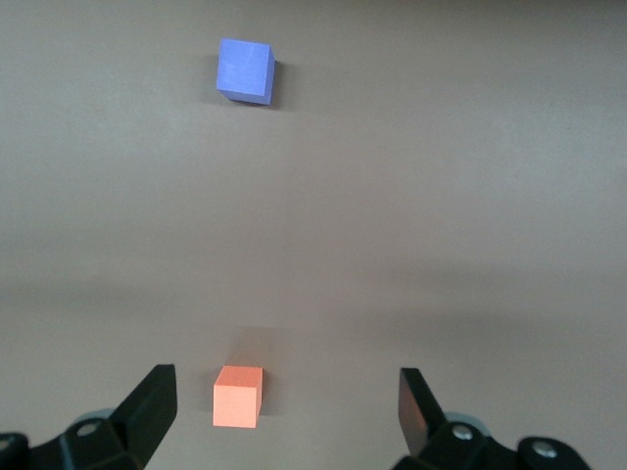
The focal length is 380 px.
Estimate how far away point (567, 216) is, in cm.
54.3
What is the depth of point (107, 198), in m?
0.53
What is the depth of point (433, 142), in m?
0.53
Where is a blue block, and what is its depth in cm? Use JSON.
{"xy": [245, 63], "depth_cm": 45.1}
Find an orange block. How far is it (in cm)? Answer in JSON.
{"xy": [238, 384], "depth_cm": 53.4}
